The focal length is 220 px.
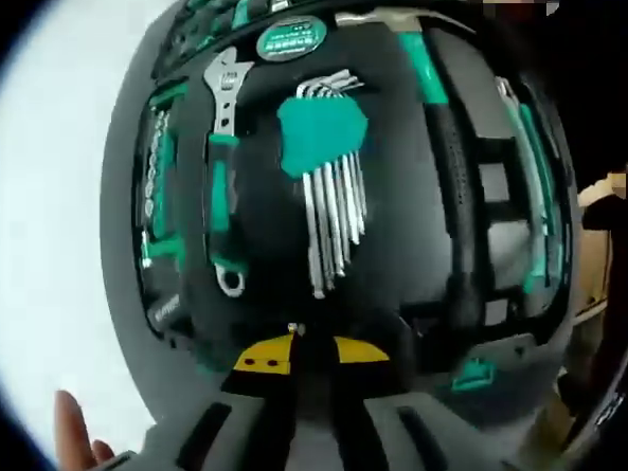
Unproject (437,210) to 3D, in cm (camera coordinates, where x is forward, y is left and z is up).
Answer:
(10.1, -6.3, 1.3)

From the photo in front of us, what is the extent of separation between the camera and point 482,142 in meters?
0.091

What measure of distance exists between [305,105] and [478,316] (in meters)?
0.160

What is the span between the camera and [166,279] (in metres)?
0.163

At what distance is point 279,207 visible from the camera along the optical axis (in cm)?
12.6

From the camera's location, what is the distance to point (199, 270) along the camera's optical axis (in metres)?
0.146

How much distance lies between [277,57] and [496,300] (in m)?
0.210

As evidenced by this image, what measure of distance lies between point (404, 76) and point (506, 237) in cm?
10.9

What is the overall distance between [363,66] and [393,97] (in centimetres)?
3.1

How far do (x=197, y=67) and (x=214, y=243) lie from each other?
17.7 centimetres

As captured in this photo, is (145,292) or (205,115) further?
(145,292)

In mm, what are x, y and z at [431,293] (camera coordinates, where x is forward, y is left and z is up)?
(102, -61, -30)

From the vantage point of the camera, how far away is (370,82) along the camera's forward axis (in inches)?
4.22

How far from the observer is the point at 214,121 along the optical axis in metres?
0.141

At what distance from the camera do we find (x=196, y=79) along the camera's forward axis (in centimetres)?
14.9

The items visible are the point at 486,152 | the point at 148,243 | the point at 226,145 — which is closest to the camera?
the point at 486,152

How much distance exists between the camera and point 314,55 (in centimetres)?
11.5

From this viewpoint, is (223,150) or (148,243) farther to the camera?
(148,243)

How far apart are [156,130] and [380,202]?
222mm

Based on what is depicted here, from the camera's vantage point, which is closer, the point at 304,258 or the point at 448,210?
the point at 448,210

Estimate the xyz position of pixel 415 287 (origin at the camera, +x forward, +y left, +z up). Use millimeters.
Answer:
(104, -52, -27)

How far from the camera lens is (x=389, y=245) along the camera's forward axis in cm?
10.9

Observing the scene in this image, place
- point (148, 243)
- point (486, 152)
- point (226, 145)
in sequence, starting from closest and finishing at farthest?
point (486, 152), point (226, 145), point (148, 243)
